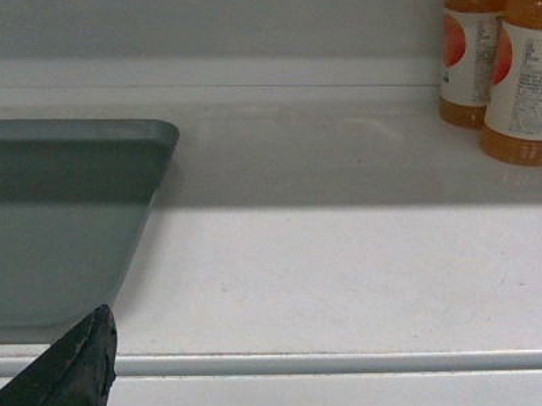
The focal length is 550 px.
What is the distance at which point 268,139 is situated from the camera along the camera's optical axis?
0.49 meters

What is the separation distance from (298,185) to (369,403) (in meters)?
0.19

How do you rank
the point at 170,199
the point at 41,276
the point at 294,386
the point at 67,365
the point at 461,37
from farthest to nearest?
the point at 461,37
the point at 170,199
the point at 41,276
the point at 294,386
the point at 67,365

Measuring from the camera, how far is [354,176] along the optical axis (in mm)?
428

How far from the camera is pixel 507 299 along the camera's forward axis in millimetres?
299

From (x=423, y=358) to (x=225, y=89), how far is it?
371mm

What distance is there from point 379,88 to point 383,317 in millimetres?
324

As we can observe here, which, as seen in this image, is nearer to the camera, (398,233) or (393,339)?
(393,339)

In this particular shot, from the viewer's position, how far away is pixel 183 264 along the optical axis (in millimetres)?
330

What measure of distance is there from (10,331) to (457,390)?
8.62 inches

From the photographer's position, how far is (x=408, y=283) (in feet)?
1.02

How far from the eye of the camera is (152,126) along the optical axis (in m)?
0.47

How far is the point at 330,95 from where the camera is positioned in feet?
1.84

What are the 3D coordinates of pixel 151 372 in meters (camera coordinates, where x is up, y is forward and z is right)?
(-0.081, 0.265, -0.057)

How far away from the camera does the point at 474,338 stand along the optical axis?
0.27m

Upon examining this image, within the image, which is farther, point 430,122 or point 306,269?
point 430,122

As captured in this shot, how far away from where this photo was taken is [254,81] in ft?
1.82

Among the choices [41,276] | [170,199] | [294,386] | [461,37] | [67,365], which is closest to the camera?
[67,365]

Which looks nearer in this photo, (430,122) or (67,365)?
(67,365)

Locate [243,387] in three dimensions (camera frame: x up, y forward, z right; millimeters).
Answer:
(-87, 260, -13)

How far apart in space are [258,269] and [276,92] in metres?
0.28

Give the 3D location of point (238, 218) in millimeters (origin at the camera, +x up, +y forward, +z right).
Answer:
(-10, 375, -22)

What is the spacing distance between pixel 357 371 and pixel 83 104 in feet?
1.38
